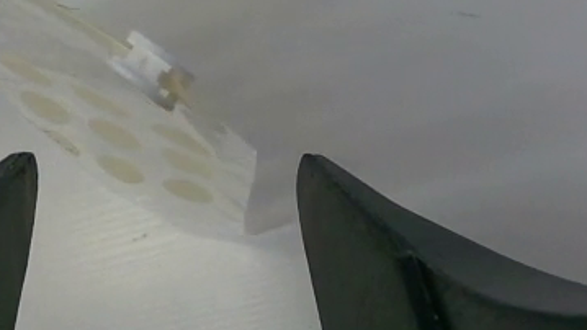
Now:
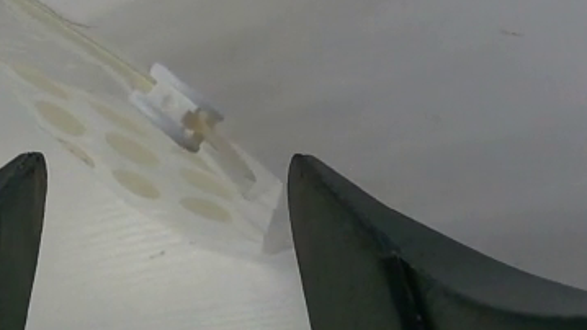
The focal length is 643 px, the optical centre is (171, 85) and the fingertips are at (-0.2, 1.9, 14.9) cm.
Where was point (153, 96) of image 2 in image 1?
[130, 60]
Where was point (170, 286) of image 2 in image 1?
[155, 270]
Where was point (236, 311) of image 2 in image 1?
[221, 295]
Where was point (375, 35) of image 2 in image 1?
[345, 22]
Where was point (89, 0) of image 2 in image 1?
out of view
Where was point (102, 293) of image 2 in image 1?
[86, 279]
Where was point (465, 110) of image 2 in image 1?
[432, 92]
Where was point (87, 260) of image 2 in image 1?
[69, 247]
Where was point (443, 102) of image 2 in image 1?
[412, 85]
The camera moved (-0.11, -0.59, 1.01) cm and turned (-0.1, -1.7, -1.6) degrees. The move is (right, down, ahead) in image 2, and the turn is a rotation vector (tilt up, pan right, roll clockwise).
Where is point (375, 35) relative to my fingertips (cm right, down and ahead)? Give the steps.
Match in image 1: (345, 22)
Lens distortion: small
Corrected for the turn = (345, 22) rotated by (0.1, 1.7, 1.6) degrees = (367, 26)
Parallax in y = 26 - 35 = -9 px, too small to triangulate
Estimated depth ≈ 30.9 cm
Right of the camera = (x - centre x) · depth / focal length = (375 - 171) · 30.9 / 643 = 9.8 cm
Down from the camera = (y - centre y) · depth / focal length = (35 - 85) · 30.9 / 643 = -2.4 cm
Offset = (right, down, depth) - fingertips = (9.8, -2.4, 30.9) - (-0.2, 1.9, 14.9) = (10.0, -4.3, 16.0) cm
If I closed now, would that point be between the fingertips? no
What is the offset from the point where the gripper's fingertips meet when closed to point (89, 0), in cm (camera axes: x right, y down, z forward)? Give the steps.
Match in image 1: out of view, so can't triangulate
Estimated depth ≈ 39.1 cm
Right of the camera = (x - centre x) · depth / focal length = (89 - 171) · 39.1 / 643 = -5.0 cm
Down from the camera = (y - centre y) · depth / focal length = (0 - 85) · 39.1 / 643 = -5.2 cm
Offset = (right, down, depth) - fingertips = (-5.0, -5.2, 39.1) - (-0.2, 1.9, 14.9) = (-4.8, -7.1, 24.2) cm
If I closed now, would that point be between the fingertips? no
